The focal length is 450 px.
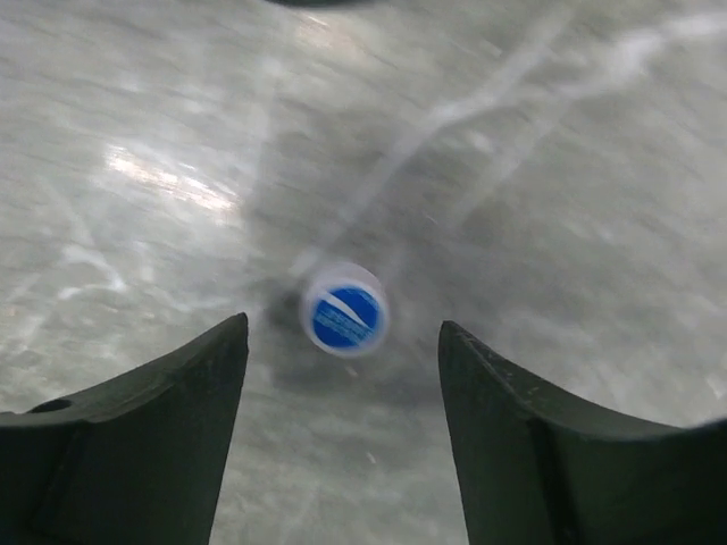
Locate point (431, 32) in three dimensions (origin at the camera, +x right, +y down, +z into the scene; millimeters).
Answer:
(22, -77, 140)

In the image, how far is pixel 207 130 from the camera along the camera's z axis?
0.481ft

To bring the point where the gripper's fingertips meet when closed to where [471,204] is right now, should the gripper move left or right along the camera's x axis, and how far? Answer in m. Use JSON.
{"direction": "right", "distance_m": 0.045}

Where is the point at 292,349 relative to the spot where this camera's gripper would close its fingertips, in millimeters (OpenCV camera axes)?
(-21, 11, 25)

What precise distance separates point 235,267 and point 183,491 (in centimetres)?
8.3

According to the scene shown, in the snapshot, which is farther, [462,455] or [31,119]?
[31,119]

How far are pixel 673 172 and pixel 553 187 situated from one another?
0.044 m

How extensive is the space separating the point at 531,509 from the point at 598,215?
12.6 centimetres

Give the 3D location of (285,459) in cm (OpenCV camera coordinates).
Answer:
(-3.3, 7.9, 19.1)

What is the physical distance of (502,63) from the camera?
0.473 feet

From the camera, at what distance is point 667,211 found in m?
0.164

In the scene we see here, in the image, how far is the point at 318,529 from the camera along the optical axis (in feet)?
0.673

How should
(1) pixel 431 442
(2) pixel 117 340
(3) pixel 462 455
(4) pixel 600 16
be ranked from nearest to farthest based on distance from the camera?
(3) pixel 462 455
(4) pixel 600 16
(2) pixel 117 340
(1) pixel 431 442

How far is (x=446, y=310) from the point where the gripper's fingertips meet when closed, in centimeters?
4.5

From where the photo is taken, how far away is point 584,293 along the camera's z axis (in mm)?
172

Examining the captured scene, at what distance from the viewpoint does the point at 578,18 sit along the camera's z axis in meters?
0.141

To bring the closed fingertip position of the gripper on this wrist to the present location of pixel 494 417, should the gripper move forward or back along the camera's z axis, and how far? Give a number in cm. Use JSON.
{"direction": "back", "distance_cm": 6.3}

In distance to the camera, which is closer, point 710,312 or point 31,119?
point 31,119

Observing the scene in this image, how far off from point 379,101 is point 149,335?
12.1 centimetres

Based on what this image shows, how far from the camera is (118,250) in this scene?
158 millimetres

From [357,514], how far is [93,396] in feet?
0.516

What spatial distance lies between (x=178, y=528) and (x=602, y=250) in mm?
162

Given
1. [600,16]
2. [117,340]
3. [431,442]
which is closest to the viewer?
[600,16]

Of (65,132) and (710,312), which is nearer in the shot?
(65,132)

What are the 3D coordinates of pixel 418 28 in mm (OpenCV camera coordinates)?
(18, -78, 140)

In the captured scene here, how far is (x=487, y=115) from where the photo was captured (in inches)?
5.87

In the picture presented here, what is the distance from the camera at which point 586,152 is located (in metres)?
0.155
